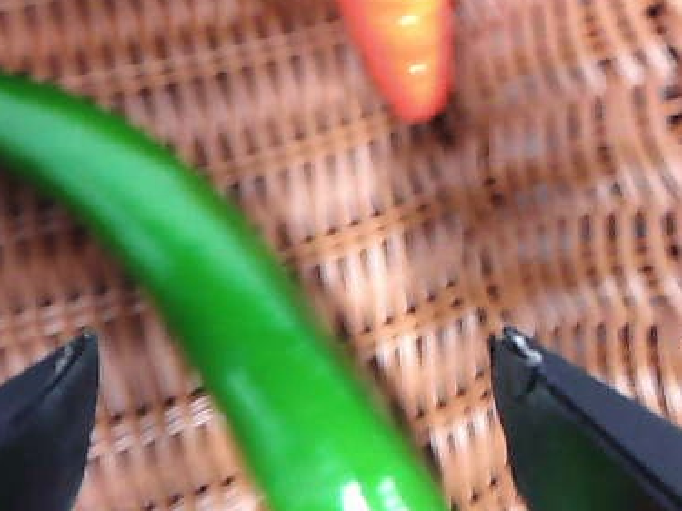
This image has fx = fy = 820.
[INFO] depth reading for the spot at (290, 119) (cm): 17.6
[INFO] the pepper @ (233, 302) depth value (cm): 14.4
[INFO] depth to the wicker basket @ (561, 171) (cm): 16.8
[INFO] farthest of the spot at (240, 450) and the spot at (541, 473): spot at (240, 450)
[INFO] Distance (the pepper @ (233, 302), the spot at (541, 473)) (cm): 6.6
